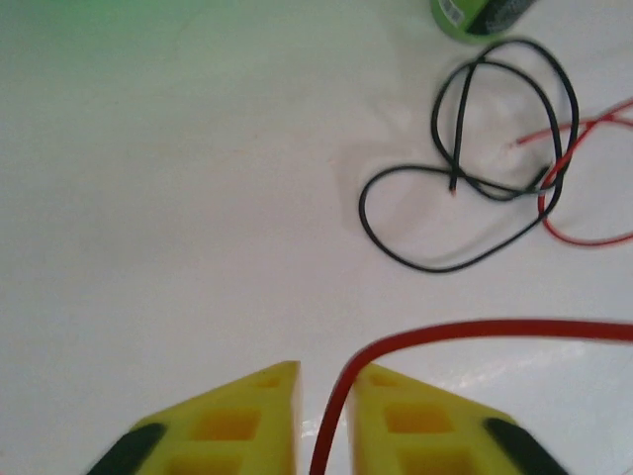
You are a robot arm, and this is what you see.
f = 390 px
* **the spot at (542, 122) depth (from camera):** 21.0 cm
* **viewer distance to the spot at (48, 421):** 21.1 cm
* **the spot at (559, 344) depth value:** 21.1 cm
